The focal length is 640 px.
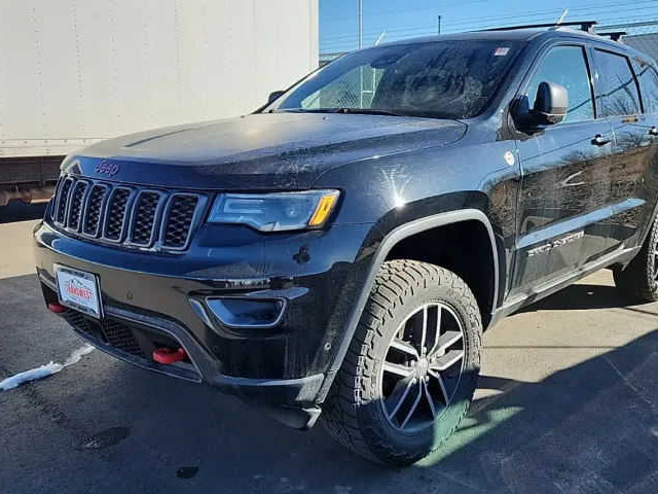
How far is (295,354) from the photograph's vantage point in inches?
88.0

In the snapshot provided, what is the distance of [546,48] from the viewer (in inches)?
135

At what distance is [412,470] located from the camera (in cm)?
277

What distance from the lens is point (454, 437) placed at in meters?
3.03

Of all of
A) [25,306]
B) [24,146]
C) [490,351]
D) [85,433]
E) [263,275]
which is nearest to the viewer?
[263,275]

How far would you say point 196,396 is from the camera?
138 inches

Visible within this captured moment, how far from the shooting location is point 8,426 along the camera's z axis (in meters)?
3.21

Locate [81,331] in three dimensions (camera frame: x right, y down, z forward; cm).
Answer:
(-112, 38, 294)

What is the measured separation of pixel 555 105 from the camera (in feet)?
9.74

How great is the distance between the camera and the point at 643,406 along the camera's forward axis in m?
3.27

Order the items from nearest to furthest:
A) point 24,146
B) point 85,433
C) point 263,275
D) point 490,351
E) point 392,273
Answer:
point 263,275, point 392,273, point 85,433, point 490,351, point 24,146

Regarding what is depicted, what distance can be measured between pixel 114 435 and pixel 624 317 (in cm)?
362

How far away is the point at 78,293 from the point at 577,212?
2.61 meters

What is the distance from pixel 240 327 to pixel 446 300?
39.2 inches

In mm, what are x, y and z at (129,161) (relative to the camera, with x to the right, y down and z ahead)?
(-801, -346, 2596)

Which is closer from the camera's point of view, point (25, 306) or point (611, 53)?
point (611, 53)

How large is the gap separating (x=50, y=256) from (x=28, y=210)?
8312 mm

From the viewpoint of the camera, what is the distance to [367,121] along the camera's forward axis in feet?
9.99

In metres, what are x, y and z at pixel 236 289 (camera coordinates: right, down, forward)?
(-0.31, 0.14, 2.17)

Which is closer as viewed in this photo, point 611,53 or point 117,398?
point 117,398

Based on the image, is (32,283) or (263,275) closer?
(263,275)

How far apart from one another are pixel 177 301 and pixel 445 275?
1161mm

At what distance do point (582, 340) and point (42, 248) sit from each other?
3338 mm
